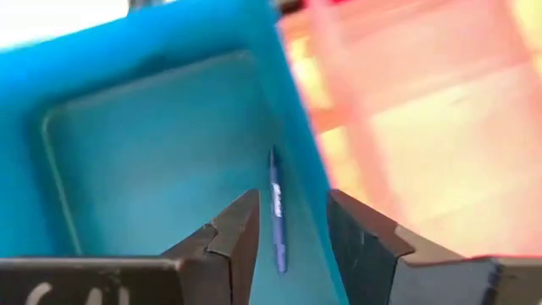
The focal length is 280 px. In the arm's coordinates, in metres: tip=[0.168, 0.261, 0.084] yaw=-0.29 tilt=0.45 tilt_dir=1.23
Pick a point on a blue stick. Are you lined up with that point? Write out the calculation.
Blue stick: pixel (277, 207)
Where the gripper would land: (284, 193)
Offset right in the picture: about -0.004 m
Offset up in the picture: about -0.010 m
Picture right, in the arm's axes = (cos(yaw), sin(yaw)) = (cos(-0.29), sin(-0.29)) = (0.958, -0.286)
Picture up, in the arm's axes = (-sin(yaw), cos(yaw)) = (0.286, 0.958)
Move = offset right * picture right + offset up * picture up = -0.004 * (0.958, -0.286) + (-0.010) * (0.286, 0.958) = (-0.007, -0.008) m
Target = tip + move = (0.168, 0.261) + (-0.007, -0.008) = (0.161, 0.253) m
Length of the move = sqrt((-0.007)^2 + (-0.008)^2) = 0.011 m
Lined up (within 0.02 m)? 0.011 < 0.02, so yes
